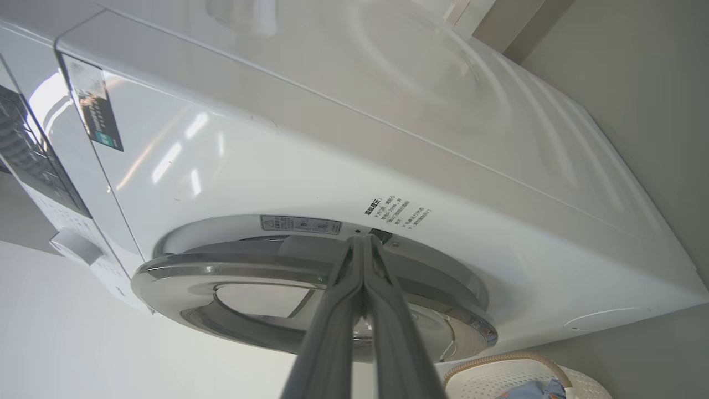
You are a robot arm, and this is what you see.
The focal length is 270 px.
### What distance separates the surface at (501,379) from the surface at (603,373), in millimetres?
163

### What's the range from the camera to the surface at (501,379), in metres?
0.504

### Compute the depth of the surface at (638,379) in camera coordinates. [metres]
0.366

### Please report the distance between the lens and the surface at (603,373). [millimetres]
409

